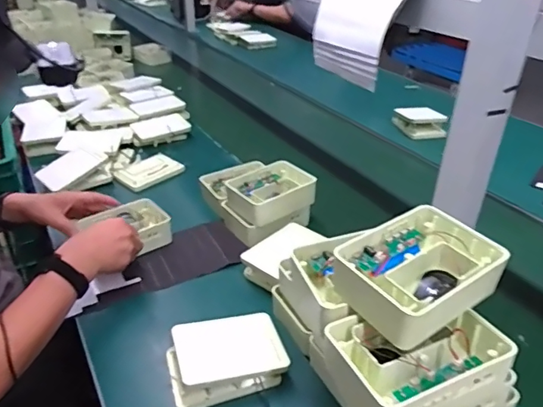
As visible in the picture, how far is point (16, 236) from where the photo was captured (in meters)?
1.064

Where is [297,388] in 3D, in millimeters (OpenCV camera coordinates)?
(34, 237, 596)

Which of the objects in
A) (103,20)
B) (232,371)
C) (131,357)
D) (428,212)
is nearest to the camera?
(428,212)

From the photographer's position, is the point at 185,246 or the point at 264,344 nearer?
the point at 264,344

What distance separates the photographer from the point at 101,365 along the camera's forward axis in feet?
2.092

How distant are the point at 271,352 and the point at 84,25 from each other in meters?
1.718

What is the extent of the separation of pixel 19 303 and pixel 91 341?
0.380ft

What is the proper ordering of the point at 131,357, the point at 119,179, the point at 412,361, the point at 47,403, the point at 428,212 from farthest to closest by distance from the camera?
the point at 119,179 → the point at 47,403 → the point at 131,357 → the point at 428,212 → the point at 412,361

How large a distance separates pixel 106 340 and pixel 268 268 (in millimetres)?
270

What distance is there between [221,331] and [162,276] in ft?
0.696

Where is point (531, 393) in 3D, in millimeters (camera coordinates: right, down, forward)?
(469, 343, 839)

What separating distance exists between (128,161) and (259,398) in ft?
2.321

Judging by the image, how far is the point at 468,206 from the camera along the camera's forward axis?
0.526 m

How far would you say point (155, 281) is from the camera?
781 millimetres

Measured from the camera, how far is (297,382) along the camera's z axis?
60.2cm

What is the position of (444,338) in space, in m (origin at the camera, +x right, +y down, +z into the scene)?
(0.159, 0.125, 0.428)

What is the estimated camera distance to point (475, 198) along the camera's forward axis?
1.721 ft

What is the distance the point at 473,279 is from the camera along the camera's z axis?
422 millimetres

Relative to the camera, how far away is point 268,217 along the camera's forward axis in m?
0.819

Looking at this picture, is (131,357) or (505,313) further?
(505,313)

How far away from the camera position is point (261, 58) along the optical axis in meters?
1.953

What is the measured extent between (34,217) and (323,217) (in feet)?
1.757

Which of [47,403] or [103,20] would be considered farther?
[103,20]
